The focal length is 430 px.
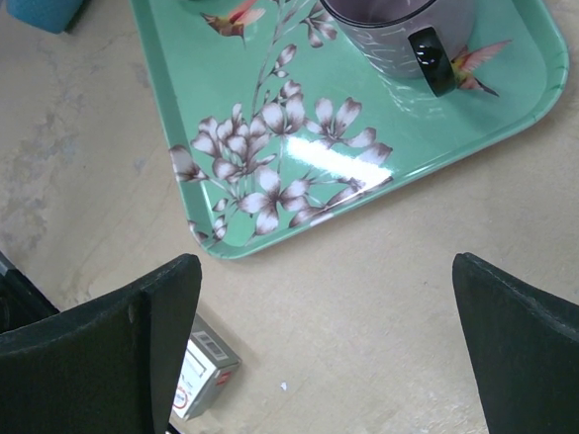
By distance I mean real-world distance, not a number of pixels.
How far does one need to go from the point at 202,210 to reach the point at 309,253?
10.7 centimetres

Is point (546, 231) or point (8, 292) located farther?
point (8, 292)

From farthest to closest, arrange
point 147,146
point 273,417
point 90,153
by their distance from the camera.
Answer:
1. point 90,153
2. point 147,146
3. point 273,417

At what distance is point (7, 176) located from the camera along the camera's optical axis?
539 millimetres

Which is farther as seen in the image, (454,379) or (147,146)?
(147,146)

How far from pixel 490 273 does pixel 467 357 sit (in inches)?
7.51

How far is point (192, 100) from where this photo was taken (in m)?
0.407

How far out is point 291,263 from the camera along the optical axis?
0.346 m

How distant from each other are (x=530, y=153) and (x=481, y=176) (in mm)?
34

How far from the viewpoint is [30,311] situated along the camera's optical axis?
1.569 ft

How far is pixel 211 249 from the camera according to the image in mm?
367

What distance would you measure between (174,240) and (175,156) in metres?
0.077

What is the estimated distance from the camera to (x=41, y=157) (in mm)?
512

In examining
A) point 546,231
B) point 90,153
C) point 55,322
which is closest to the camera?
point 55,322

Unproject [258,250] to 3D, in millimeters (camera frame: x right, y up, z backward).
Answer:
(-25, -28, -361)

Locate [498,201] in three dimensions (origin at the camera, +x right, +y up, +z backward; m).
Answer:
(0.140, 0.011, -0.276)

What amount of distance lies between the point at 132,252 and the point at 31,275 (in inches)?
6.05

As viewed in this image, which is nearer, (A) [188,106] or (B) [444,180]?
(B) [444,180]

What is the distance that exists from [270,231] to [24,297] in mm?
311

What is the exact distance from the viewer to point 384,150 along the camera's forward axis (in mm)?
313

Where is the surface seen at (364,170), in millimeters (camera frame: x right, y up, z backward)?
(57, 35, -319)

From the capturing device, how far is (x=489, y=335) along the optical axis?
111mm

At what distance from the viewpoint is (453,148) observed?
0.289 meters
